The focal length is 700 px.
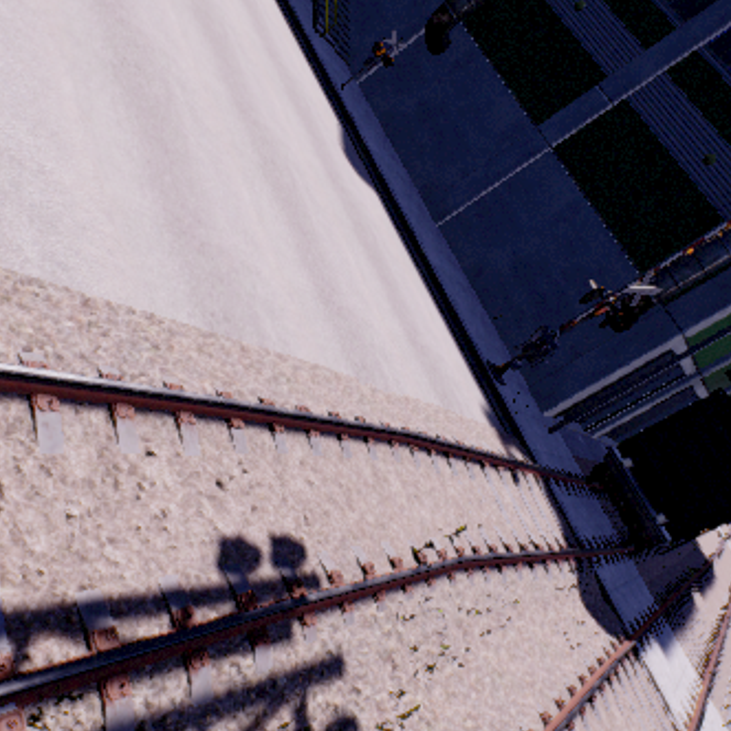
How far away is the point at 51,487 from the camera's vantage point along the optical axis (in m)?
5.30

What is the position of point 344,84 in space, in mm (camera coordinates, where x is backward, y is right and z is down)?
(-24822, -734, -10369)

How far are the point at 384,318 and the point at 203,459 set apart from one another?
8.46m

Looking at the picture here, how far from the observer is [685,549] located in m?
35.9

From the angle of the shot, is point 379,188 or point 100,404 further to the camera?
point 379,188

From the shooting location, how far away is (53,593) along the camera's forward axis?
16.0 ft

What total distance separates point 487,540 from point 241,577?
6913 millimetres

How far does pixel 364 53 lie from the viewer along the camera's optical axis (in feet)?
94.3

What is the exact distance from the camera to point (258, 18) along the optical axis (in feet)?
68.3

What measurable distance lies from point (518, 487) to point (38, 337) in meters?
12.1

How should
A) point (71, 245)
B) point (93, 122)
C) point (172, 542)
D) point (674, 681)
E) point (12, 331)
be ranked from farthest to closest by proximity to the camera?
1. point (674, 681)
2. point (93, 122)
3. point (71, 245)
4. point (172, 542)
5. point (12, 331)

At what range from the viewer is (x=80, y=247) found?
24.2 feet

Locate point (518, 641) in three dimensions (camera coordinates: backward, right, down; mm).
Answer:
(-11498, 2409, 4215)

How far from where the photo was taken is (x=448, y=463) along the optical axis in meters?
13.1

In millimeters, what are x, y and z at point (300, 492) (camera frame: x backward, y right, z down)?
(-8248, -720, 1383)

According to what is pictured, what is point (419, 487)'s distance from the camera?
11.4m

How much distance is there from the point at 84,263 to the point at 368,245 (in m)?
10.5

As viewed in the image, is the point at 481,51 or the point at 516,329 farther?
the point at 481,51

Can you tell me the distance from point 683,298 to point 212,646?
19361mm

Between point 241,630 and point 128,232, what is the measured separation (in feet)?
15.4

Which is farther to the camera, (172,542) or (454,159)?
(454,159)

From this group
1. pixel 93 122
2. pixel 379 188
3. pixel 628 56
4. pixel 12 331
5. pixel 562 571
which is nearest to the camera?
pixel 12 331

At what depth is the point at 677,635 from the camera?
21.6 m
